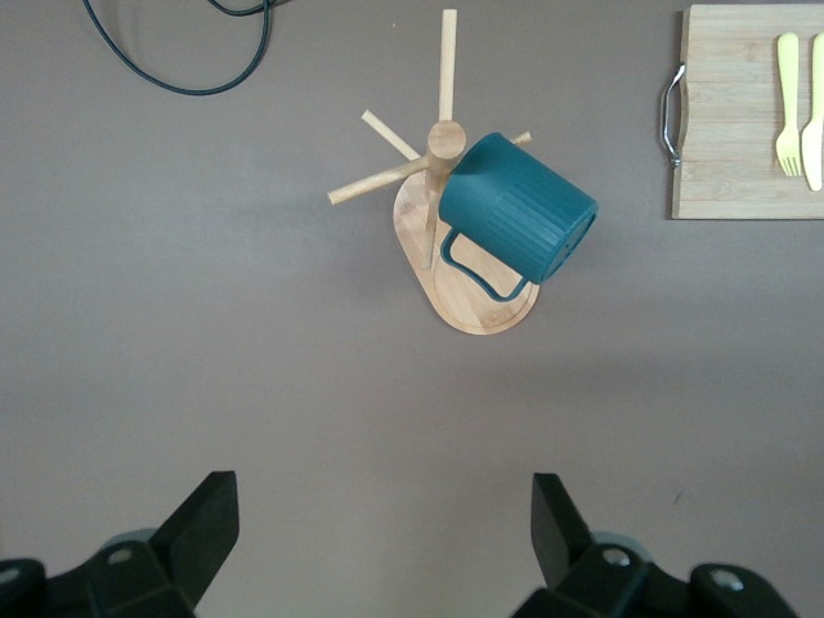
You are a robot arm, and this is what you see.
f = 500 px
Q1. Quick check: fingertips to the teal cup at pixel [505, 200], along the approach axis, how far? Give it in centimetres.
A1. Around 20.4 cm

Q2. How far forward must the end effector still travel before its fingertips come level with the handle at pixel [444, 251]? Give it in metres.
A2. Around 0.263 m

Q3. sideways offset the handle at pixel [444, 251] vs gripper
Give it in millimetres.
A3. Right by 34 mm

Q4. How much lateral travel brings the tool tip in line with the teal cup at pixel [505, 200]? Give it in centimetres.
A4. Right by 7.4 cm

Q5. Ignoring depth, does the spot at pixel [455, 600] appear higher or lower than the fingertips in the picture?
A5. Lower

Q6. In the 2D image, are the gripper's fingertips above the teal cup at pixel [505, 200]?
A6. No

